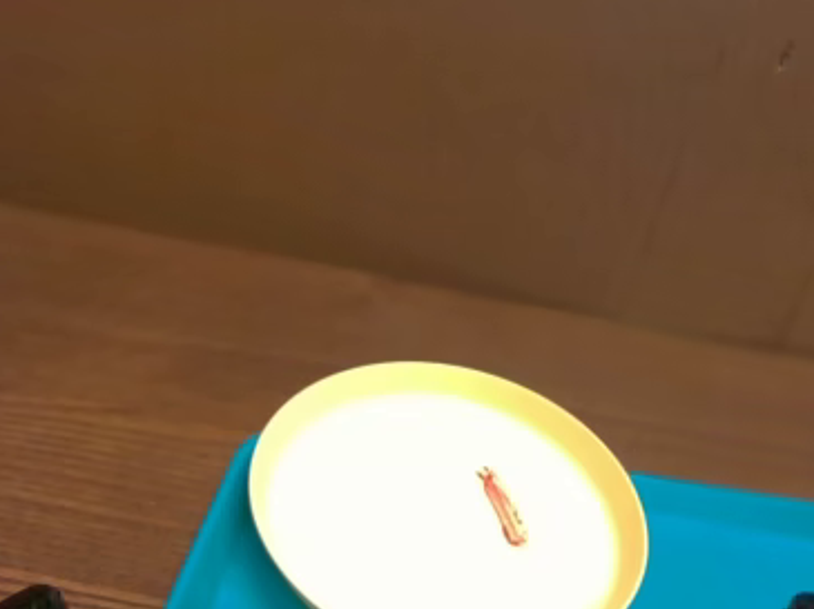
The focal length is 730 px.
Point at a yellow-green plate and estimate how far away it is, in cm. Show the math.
Position in the image: (449, 509)
Endpoints: (251, 472), (646, 556)
Size in the image = √((646 − 251)² + (556 − 472)²) = 404 px
Physical size ≈ 18.2 cm
Depth = focal length × physical size ÷ size in the image = 730 × 18.2 ÷ 404 = 32.9 cm
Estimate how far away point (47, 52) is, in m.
0.58
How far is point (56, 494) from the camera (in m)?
0.33
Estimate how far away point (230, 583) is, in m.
0.30
